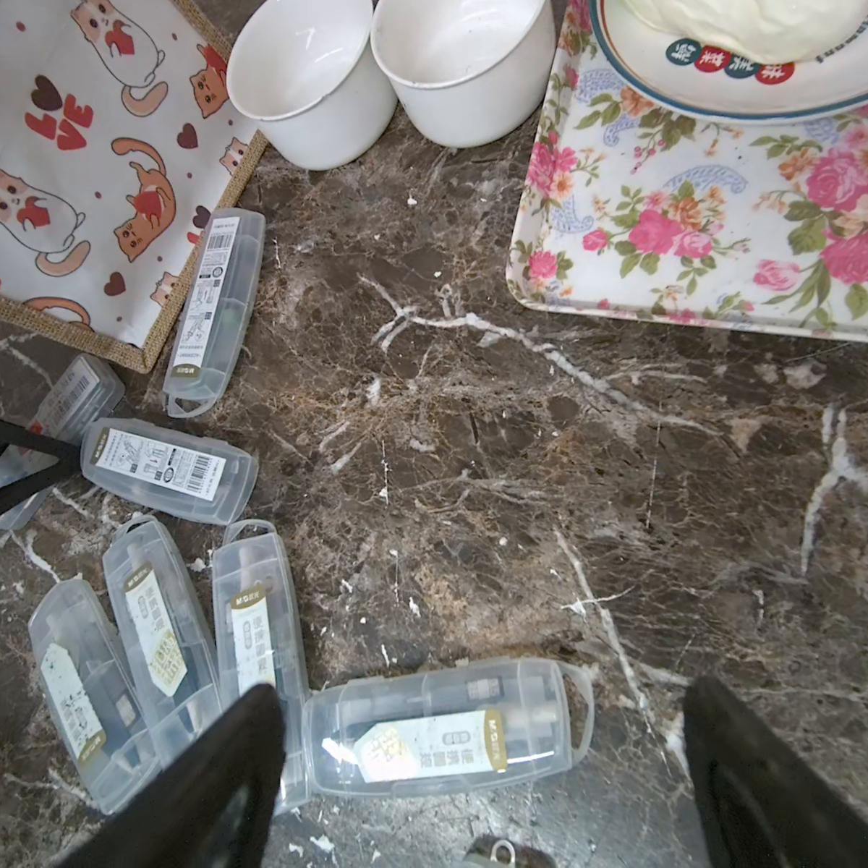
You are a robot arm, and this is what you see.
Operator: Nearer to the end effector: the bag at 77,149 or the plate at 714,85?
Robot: The plate.
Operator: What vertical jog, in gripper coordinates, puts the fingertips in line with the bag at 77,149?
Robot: Up by 9.8 centimeters.
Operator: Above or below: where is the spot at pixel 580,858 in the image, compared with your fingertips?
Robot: Below.
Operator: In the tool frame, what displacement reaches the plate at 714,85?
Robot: Right by 12.1 centimeters, up by 12.5 centimeters, forward by 24.8 centimeters.
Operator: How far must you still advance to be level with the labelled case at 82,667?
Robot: 13.3 centimeters.
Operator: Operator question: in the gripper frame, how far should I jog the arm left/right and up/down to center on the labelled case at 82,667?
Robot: Left by 23.6 centimeters, down by 15.5 centimeters.
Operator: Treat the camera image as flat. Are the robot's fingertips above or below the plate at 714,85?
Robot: Below.
